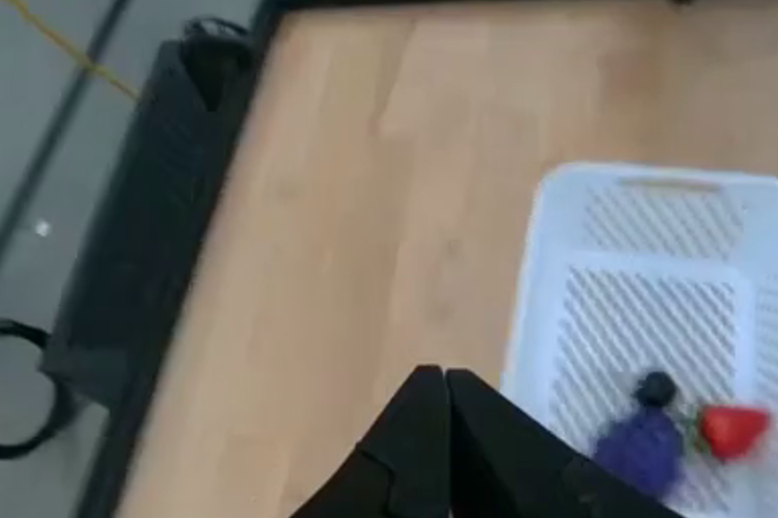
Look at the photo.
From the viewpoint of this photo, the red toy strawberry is 14.2 inches away.
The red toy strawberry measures 1.3 inches across.
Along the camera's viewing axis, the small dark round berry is 15.2 inches out.
